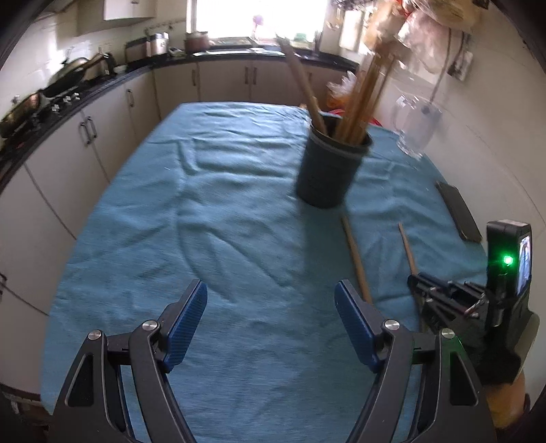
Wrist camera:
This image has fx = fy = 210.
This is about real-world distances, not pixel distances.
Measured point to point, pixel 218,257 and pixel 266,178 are 14.2 cm apart.
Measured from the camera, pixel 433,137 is 52.0 cm away.
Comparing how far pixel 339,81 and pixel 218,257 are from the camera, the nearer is pixel 218,257.
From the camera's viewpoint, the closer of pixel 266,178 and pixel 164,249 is pixel 164,249.
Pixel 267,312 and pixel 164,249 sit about 12.9 cm from each other.
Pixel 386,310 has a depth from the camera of 18.9 cm.
